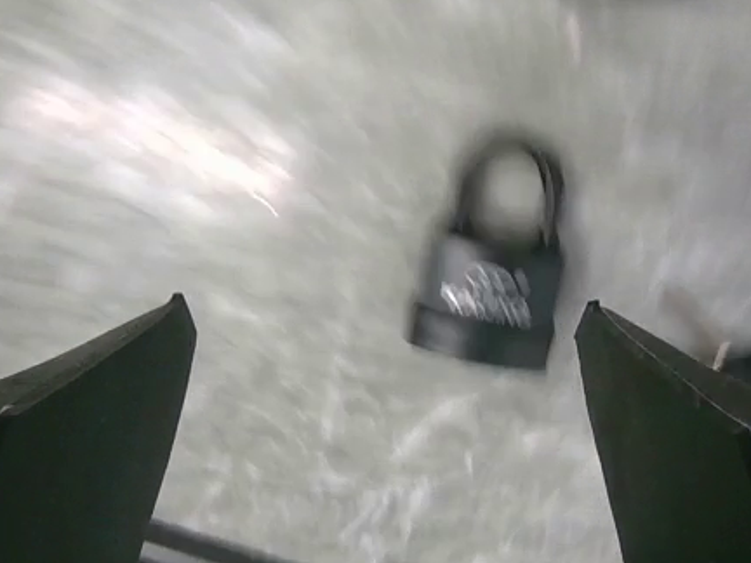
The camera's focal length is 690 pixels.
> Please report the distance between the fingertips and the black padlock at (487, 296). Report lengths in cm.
The Euclidean distance from the gripper fingertips to the black padlock at (487, 296) is 11.3 cm.
